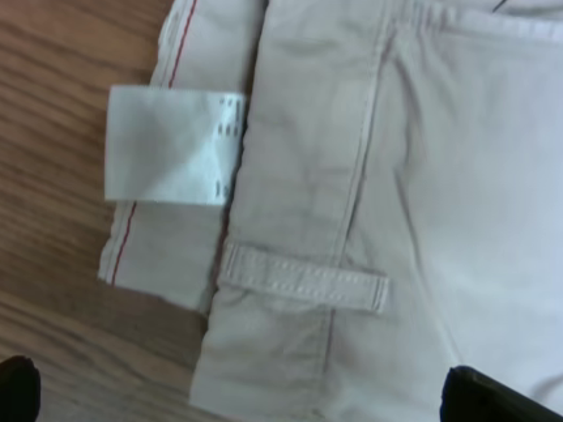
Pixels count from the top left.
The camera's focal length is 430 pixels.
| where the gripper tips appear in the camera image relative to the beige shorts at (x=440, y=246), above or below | below |
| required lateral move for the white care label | left |
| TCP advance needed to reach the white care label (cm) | 10.7 |
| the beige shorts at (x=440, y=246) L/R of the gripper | right |
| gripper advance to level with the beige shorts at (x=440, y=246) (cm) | 9.8 |
